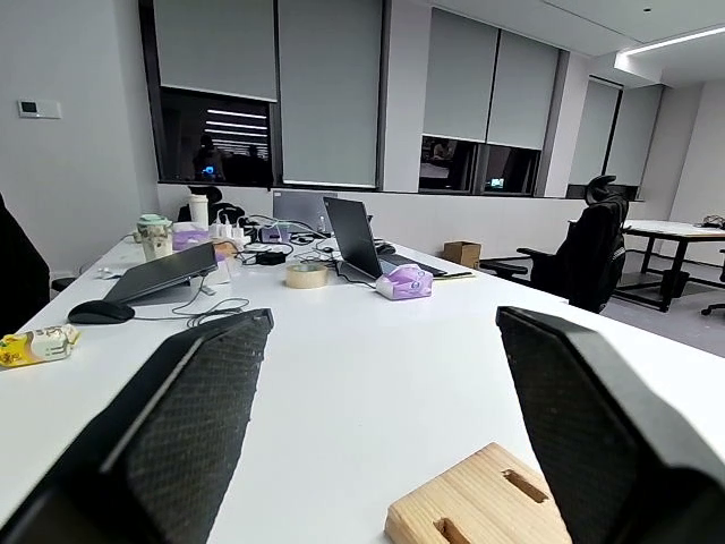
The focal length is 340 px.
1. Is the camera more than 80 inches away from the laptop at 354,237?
Nope
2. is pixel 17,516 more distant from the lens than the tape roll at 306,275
Nope
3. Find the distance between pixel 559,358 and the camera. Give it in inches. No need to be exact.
3 inches
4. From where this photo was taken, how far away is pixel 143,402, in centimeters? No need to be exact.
5 centimeters
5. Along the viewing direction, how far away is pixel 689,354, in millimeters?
613 millimeters
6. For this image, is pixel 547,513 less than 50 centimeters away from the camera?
Yep
